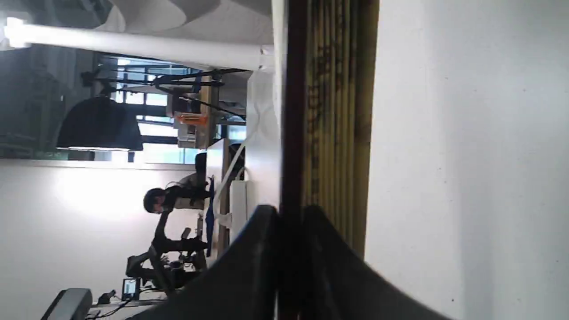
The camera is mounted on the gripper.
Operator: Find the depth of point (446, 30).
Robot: 218 mm
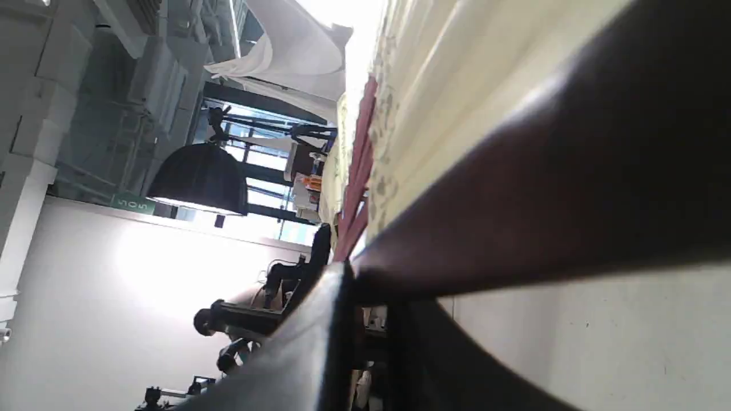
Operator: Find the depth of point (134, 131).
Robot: 4960 mm
